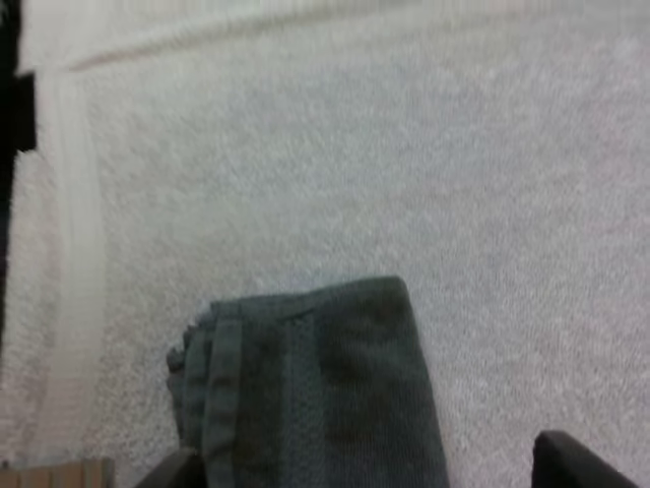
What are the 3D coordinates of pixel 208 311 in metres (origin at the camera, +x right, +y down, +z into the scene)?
(-0.080, 0.035, 0.380)

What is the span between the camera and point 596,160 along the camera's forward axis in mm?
419

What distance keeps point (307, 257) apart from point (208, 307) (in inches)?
2.78

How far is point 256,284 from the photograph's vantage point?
0.399m

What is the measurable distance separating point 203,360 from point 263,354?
0.114 feet

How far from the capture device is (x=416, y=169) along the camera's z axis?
0.422 meters

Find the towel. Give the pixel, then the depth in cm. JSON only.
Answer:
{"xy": [315, 397], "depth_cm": 34.5}

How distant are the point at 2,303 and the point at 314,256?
20.2 centimetres

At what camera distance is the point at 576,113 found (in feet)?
1.410

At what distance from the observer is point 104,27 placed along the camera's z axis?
46.8cm

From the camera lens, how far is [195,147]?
434mm

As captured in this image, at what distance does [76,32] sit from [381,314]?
0.318 meters

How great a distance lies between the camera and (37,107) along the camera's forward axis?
449mm

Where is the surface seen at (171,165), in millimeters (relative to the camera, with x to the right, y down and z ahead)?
(-116, -62, 430)

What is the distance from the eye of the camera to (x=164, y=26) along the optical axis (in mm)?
465
